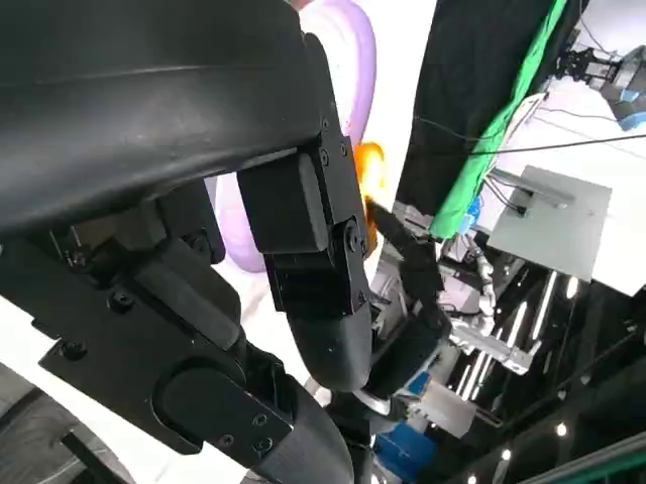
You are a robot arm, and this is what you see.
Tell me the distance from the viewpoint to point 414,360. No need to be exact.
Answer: Approx. 0.26m
